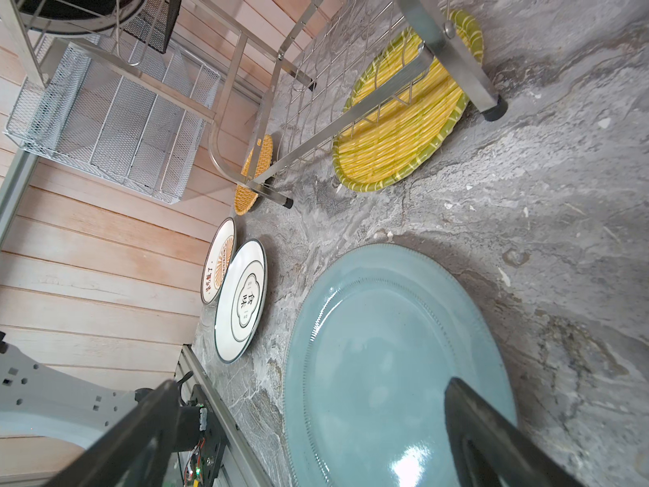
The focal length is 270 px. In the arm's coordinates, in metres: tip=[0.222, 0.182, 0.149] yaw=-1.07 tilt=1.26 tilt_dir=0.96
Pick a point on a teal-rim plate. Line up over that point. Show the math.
Teal-rim plate: at (390, 332)
Where the gripper would land: (489, 402)
Offset right in the picture ≈ -0.059 m
Offset up in the picture ≈ 0.050 m
Picture right, in the arm's axes = (cos(yaw), sin(yaw)) = (cos(-1.07), sin(-1.07)) = (0.480, -0.877)
Picture up, in the arm's axes = (-sin(yaw), cos(yaw)) = (0.877, 0.480)
Move = offset right × picture right + offset up × picture up = -0.059 × (0.480, -0.877) + 0.050 × (0.877, 0.480) = (0.016, 0.076) m
Goal = tip + move = (0.222, 0.182) + (0.016, 0.076) = (0.238, 0.258) m
Length of the move = √(0.016² + 0.076²) = 0.078 m
Lined up already (within 0.02 m)? 0.078 ≥ 0.02, so no
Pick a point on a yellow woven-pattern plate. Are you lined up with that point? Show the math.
Yellow woven-pattern plate: at (376, 156)
Where the gripper would land: (489, 402)
Offset right in the picture ≈ -0.036 m
Offset up in the picture ≈ 0.219 m
Picture right, in the arm's axes = (cos(yaw), sin(yaw)) = (cos(-1.07), sin(-1.07)) = (0.480, -0.877)
Picture up, in the arm's axes = (-sin(yaw), cos(yaw)) = (0.877, 0.480)
Move = offset right × picture right + offset up × picture up = -0.036 × (0.480, -0.877) + 0.219 × (0.877, 0.480) = (0.175, 0.137) m
Goal = tip + move = (0.222, 0.182) + (0.175, 0.137) = (0.397, 0.319) m
Length of the move = √(0.175² + 0.137²) = 0.222 m
Lined up (within 0.02 m)? 0.222 ≥ 0.02, so no
